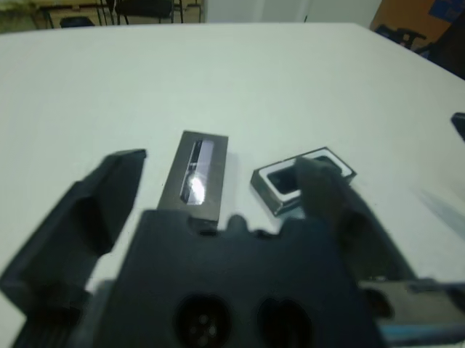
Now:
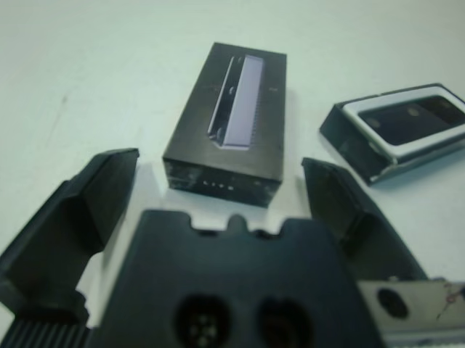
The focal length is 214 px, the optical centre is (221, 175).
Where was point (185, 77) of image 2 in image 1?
[166, 149]
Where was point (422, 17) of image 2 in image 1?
[340, 79]
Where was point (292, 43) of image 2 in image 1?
[238, 117]
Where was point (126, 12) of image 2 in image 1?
[121, 96]
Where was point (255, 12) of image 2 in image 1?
[214, 91]
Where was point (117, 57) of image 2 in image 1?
[119, 136]
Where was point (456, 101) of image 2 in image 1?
[334, 158]
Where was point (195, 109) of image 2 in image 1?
[173, 181]
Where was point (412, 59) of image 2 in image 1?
[321, 122]
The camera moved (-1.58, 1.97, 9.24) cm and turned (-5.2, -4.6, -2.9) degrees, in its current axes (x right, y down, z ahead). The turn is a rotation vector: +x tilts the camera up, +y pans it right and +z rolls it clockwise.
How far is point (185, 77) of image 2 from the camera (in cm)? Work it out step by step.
Same point in image 1: (166, 149)
Lens distortion: small
With the camera's turn undone = (166, 149) rotated by (5.2, 4.6, 2.9) degrees = (185, 127)
Disparity in y = 127 - 77 = 50 px
Pixels from centre = 127 - 175 = -48 px
Depth = (focal length · move down - pixels from centre · move ahead) / disparity = (214 · 1.97 - (-48) · 9.24) / 50 = (421.58 - (-443.52)) / 50 = 865.1 / 50 = 17.3 cm
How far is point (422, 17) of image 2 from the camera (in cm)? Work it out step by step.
Same point in image 1: (340, 79)
Lens distortion: too large to triangulate
Depth by eye ≈ 30.7 cm
